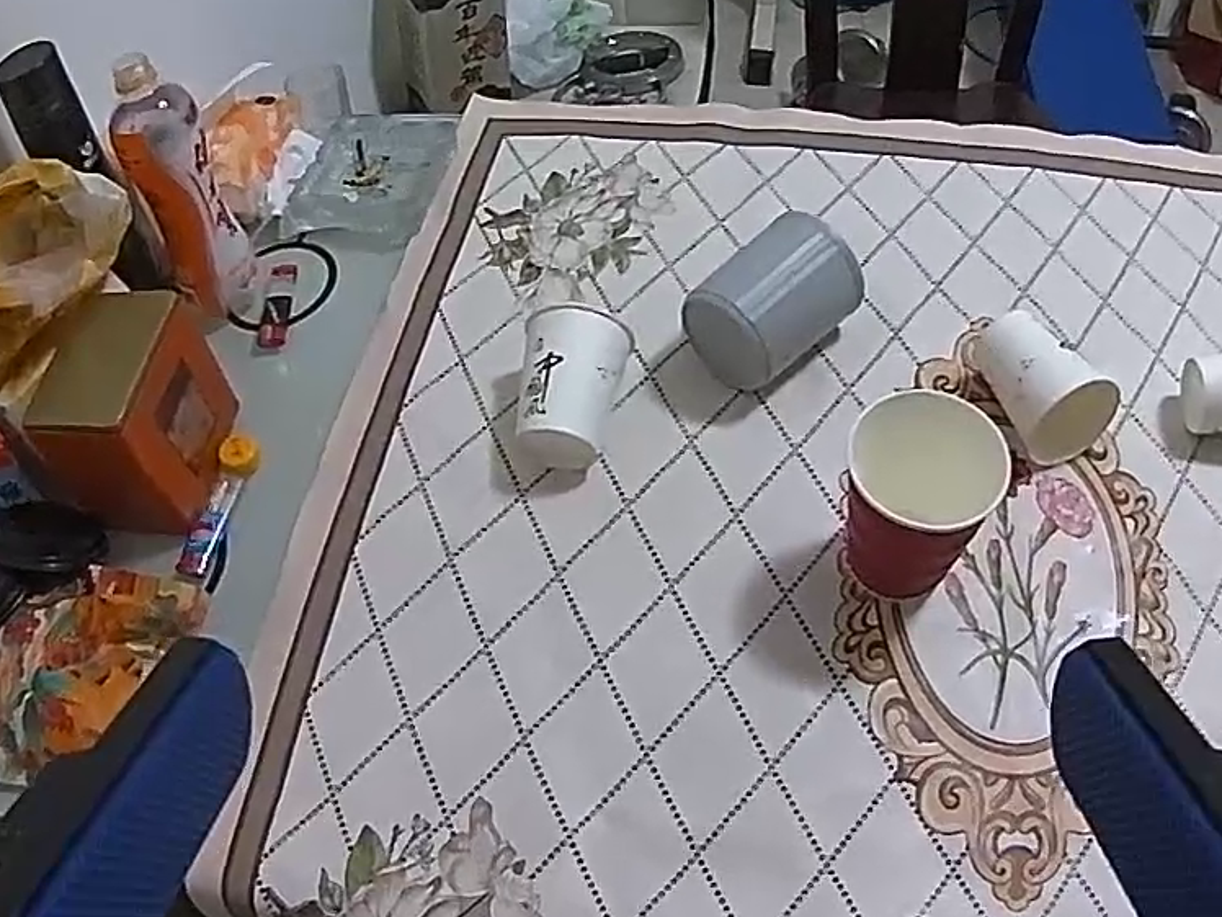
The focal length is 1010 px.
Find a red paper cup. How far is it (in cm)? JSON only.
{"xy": [920, 492], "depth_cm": 49.9}
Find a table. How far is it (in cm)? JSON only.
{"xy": [639, 718], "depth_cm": 53.1}
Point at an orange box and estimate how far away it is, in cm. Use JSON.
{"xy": [133, 416], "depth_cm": 55.1}
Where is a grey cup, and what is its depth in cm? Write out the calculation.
Pixel: (773, 296)
Endpoints: (703, 363), (845, 242)
Span in pixels = √((845 - 703)² + (363 - 242)²) = 187 px
Physical span ≈ 12.4 cm
Distance = focal length × physical span / span in pixels = 1010 × 12.4 / 187 = 67.0 cm
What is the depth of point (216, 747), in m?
0.101
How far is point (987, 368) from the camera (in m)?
0.646
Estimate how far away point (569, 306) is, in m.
0.644
